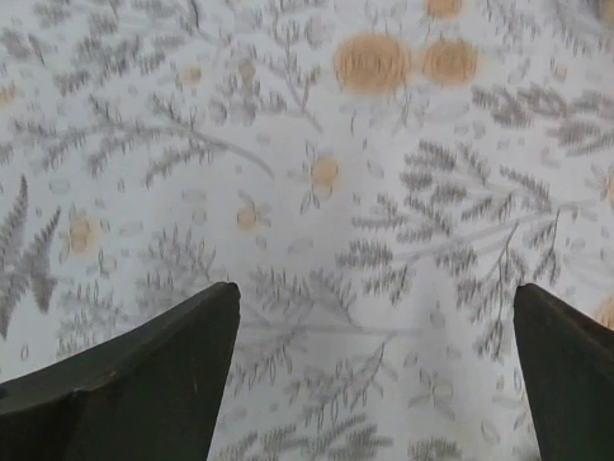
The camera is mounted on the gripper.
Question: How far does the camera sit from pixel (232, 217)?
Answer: Seen from the camera, pixel (232, 217) lies at a depth of 0.259 m.

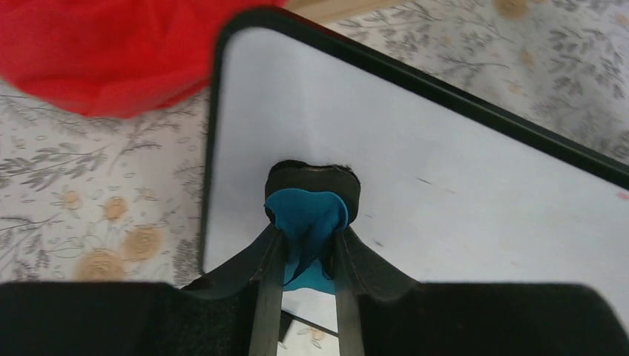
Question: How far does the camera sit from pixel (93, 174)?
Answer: Seen from the camera, pixel (93, 174) lies at a depth of 0.277 m.

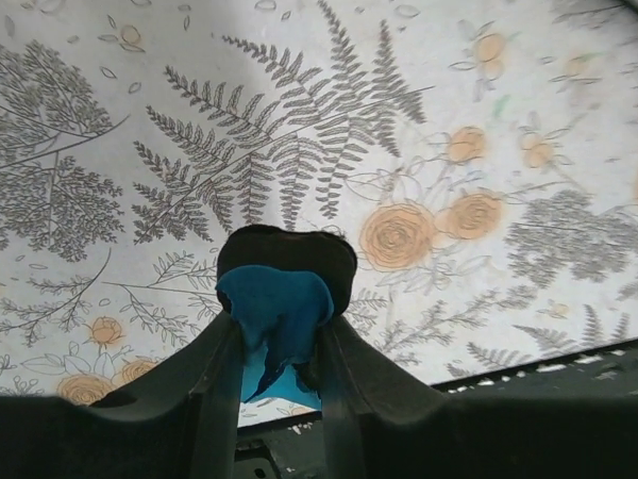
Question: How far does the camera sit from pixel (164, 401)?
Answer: Seen from the camera, pixel (164, 401) lies at a depth of 0.069 m.

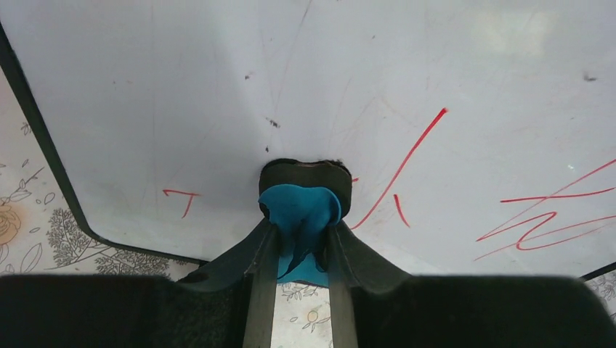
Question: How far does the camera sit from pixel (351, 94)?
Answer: Seen from the camera, pixel (351, 94) lies at a depth of 0.101 m.

